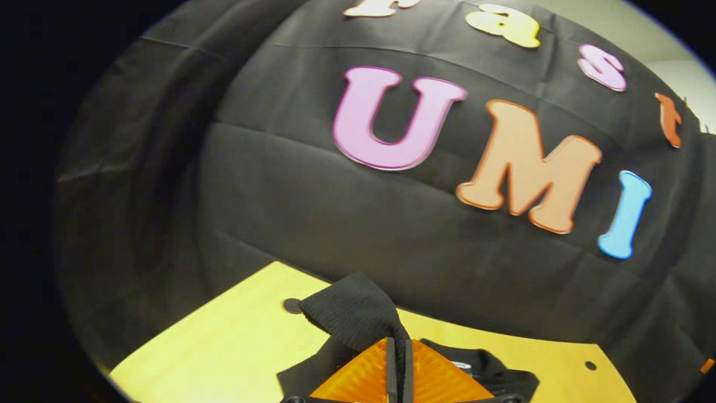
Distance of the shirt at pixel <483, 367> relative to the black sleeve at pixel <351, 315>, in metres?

about 0.386 m

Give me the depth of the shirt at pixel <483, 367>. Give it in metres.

about 0.301 m

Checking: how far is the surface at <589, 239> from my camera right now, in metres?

about 0.409 m

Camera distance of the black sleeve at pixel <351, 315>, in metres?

about 0.148 m

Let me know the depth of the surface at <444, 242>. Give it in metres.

about 0.540 m

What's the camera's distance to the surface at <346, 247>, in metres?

about 0.613 m

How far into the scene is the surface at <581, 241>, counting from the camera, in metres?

about 0.420 m

